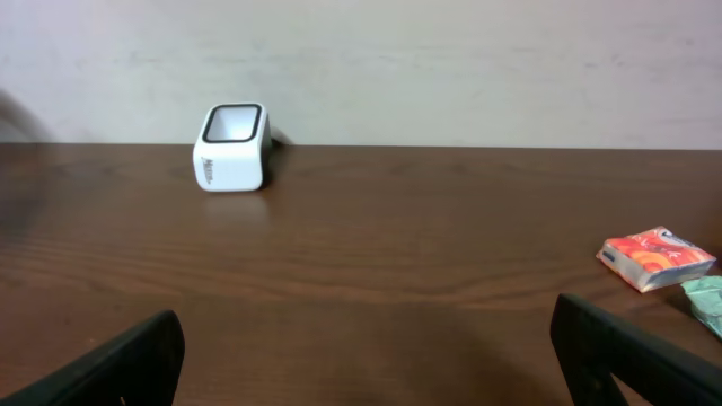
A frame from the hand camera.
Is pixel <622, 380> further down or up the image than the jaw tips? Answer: Down
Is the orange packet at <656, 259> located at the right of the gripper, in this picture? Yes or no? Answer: Yes
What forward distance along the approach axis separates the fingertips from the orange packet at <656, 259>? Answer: ~195mm
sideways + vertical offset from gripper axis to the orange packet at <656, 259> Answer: 258mm to the right, 106mm down
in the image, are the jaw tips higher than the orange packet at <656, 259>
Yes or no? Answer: No
